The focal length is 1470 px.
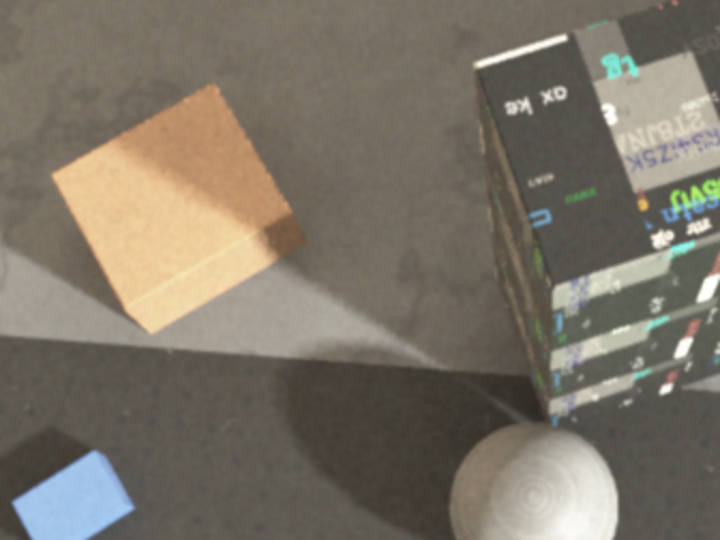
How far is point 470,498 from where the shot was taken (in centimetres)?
48.1

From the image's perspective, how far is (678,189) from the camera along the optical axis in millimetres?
343

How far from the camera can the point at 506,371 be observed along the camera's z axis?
539 mm

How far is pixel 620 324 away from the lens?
0.40 meters

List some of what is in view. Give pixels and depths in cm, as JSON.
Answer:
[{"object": "ball", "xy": [534, 508], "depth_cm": 46.9}]

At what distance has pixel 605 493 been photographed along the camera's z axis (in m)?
0.48

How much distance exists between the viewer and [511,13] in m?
0.58

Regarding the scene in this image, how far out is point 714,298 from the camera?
0.40 metres

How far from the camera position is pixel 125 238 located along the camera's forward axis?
52.9cm
